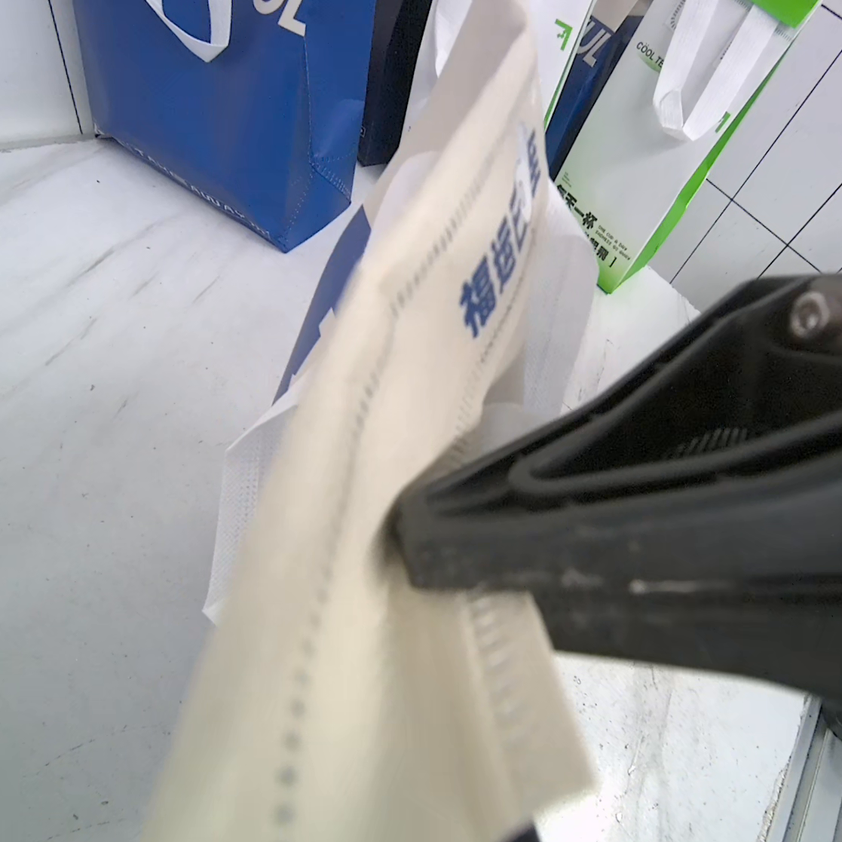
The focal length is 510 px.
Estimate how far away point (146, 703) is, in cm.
23.6
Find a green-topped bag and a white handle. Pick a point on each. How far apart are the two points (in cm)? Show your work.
Green-topped bag: pixel (698, 61), depth ≈ 43.1 cm
White handle: pixel (683, 124), depth ≈ 43.9 cm
Offset in the image plane ≈ 4.6 cm
Depth offset = 43.9 - 43.1 = 0.8 cm
Distance = √(offset in the image plane² + depth offset²) = √(4.6² + 0.8²) = 4.7 cm
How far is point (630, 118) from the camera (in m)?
0.476
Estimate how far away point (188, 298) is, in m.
0.368
